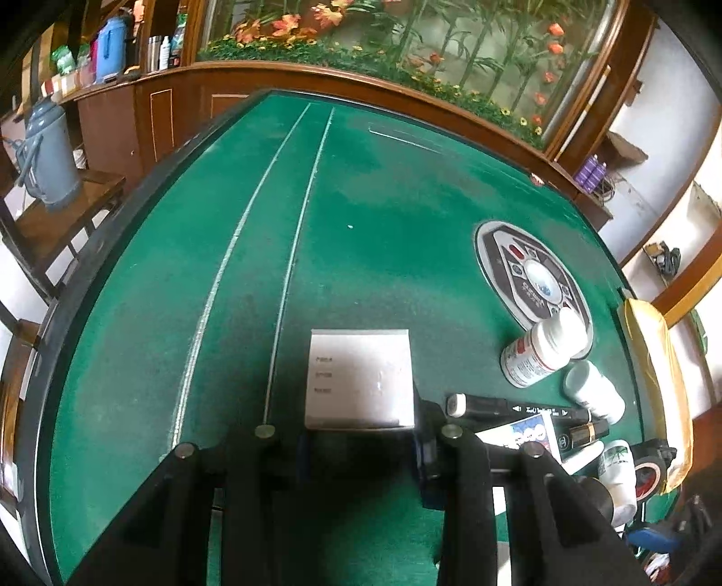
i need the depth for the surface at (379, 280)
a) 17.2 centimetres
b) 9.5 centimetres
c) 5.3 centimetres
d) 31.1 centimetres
a)
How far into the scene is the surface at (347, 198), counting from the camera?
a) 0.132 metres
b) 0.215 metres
b)
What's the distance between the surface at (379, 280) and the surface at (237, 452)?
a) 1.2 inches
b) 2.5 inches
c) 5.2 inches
c)
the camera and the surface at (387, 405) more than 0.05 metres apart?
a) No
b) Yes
b)
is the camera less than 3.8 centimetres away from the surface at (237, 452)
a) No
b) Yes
a)
